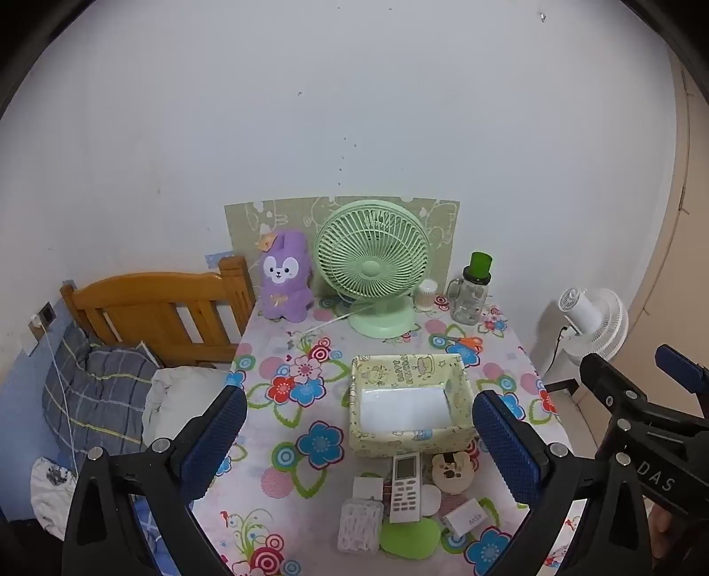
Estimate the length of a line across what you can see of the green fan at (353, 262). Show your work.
Real size ≈ 21.3 cm
Edge pixels: (314, 253), (422, 280)
Size in pixels = √((422 - 314)² + (280 - 253)²) = 111 px
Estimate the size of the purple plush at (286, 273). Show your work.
Real size ≈ 22.2 cm
Edge pixels: (286, 230), (286, 319)
Size in pixels = 319 - 230 = 89 px
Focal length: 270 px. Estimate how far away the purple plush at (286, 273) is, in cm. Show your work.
Depth = focal length · real size / size in pixels = 270 · 22.2 / 89 = 67.3 cm
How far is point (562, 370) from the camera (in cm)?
115.6
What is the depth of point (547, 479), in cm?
5.3
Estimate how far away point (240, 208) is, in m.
0.602
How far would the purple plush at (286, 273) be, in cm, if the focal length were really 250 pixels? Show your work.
Depth = focal length · real size / size in pixels = 250 · 22.2 / 89 = 62.4 cm
